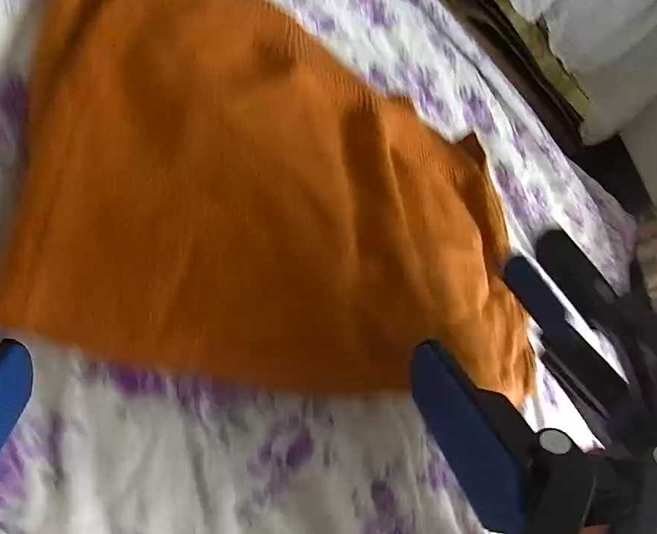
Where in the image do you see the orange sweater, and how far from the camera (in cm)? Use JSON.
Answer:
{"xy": [249, 205], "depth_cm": 16.2}

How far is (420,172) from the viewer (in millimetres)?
284

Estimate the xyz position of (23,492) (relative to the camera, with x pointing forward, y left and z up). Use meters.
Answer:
(0.085, 0.069, -0.058)

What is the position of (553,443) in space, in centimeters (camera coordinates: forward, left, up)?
(7.8, -4.5, -3.4)

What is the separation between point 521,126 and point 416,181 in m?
0.306

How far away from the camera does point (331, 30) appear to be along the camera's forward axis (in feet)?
1.000

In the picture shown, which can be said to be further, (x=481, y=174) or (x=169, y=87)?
(x=481, y=174)

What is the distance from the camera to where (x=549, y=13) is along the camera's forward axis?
57.0 centimetres

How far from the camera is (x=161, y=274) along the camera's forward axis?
0.130 metres

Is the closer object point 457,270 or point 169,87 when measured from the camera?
point 169,87

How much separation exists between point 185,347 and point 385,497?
0.349 feet

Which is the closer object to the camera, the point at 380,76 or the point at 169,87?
the point at 169,87

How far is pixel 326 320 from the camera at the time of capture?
17.3 centimetres

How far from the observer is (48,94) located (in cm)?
11.8

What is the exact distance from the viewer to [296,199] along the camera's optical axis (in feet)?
0.585

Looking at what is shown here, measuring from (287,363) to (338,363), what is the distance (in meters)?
0.024

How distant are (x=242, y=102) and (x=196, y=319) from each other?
91 millimetres

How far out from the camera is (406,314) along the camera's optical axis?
0.203 m
